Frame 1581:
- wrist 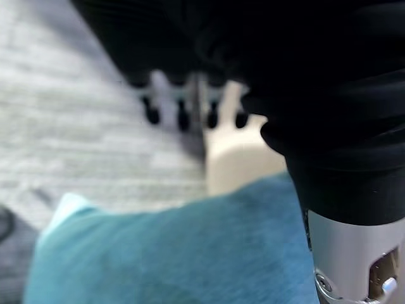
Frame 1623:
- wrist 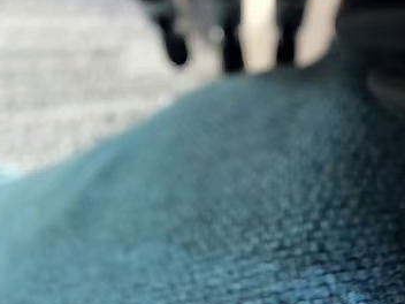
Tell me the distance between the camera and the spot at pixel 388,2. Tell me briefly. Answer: Looks like 5.2 cm.
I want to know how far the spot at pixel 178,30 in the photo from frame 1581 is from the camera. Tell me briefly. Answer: Around 7.4 cm.
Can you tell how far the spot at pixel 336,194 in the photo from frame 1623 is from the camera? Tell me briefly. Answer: Maybe 6.7 cm.
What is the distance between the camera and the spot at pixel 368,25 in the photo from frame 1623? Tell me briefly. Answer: 5.6 cm.
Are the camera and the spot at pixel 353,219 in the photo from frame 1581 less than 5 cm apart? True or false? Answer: False.
